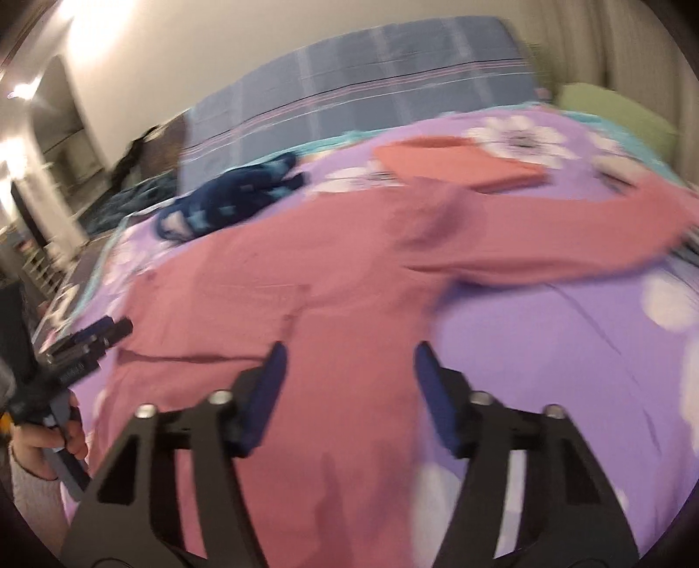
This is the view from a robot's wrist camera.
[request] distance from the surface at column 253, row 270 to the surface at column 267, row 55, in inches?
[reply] 46.0 inches
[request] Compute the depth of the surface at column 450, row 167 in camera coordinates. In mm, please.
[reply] 325 millimetres
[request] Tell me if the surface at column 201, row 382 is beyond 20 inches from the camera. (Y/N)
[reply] N
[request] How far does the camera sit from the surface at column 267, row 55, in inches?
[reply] 33.9 inches
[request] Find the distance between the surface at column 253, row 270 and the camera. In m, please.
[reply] 0.294 metres
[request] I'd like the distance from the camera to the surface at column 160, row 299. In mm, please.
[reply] 324 millimetres
